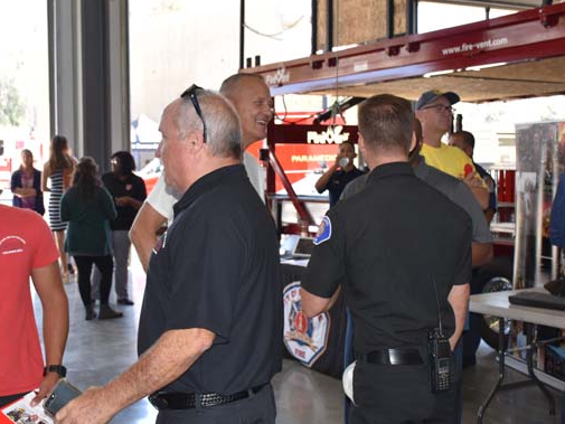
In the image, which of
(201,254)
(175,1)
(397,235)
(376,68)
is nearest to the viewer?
(201,254)

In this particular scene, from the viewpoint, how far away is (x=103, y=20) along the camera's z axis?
40.4 feet

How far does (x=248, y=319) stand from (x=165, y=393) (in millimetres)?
288

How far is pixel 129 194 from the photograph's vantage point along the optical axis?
28.3 feet

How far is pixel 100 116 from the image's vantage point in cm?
1231

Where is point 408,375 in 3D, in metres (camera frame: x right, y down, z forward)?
(0.42, 0.54, 2.66)

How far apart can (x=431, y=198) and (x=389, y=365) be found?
1.90ft

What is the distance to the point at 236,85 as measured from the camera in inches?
125

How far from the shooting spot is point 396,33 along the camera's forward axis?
6.64 m

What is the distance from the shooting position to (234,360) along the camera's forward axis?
1.93m

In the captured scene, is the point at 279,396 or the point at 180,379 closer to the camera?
the point at 180,379

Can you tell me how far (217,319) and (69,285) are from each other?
8794 mm

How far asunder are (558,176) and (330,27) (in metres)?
2.77

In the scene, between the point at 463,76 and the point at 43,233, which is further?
the point at 463,76

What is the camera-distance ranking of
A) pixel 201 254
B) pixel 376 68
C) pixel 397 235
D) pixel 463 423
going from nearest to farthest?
pixel 201 254
pixel 397 235
pixel 463 423
pixel 376 68

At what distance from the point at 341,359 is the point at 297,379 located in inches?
15.1

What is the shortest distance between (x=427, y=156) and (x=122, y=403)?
3172 mm

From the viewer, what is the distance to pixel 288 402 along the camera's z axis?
547 centimetres

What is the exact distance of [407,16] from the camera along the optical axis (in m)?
6.46

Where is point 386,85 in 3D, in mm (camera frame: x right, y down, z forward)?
(1015, -1235, 7790)

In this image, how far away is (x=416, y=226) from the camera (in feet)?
8.71

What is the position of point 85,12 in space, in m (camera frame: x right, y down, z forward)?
(-3.04, -3.08, 12.17)

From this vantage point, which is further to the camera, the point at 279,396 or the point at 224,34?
the point at 224,34
